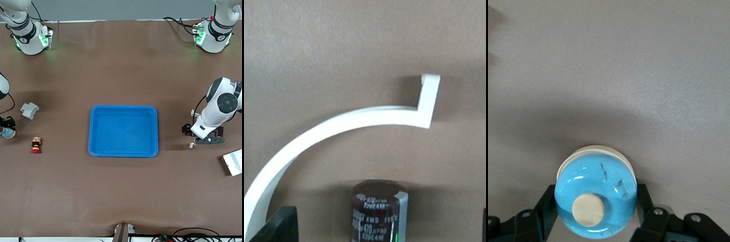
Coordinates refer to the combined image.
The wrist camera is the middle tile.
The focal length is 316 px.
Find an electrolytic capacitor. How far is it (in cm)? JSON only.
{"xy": [377, 235], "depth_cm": 15.3}
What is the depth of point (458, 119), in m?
0.174
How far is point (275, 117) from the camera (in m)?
0.173
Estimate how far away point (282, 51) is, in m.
0.168
